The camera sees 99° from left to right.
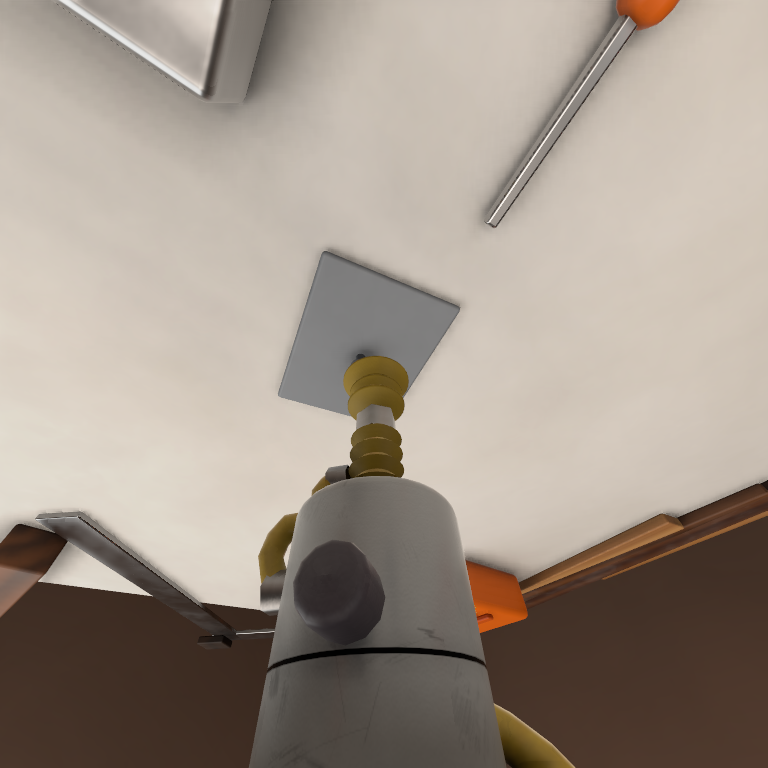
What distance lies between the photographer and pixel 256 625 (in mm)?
1216

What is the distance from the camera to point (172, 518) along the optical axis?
1.410 feet

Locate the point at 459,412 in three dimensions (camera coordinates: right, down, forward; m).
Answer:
(0.074, 0.028, 0.319)

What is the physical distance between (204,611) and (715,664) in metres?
0.944

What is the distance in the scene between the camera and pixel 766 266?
23.2 centimetres

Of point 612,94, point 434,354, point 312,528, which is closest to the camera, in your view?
point 312,528

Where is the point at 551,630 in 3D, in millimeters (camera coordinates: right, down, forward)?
(416, 613, 811)

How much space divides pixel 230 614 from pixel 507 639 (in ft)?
3.154

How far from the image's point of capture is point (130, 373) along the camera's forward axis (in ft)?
0.896

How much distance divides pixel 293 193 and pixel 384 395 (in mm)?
152

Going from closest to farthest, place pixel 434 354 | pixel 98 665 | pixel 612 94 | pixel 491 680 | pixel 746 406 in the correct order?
1. pixel 612 94
2. pixel 434 354
3. pixel 746 406
4. pixel 491 680
5. pixel 98 665

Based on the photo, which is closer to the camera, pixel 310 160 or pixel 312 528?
pixel 312 528

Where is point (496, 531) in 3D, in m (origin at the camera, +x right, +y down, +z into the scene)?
(0.169, 0.221, 0.490)

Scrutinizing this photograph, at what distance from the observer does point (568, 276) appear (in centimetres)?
23.2

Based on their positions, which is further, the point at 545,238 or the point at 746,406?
the point at 746,406

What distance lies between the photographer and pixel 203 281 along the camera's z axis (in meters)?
0.224

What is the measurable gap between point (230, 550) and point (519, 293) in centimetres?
53.0

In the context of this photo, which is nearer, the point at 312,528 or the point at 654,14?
the point at 312,528

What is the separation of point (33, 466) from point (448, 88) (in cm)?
50.5

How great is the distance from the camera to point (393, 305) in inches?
9.25

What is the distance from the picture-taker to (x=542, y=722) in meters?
0.753

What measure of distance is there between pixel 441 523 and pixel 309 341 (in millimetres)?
206

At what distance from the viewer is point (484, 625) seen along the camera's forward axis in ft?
1.870
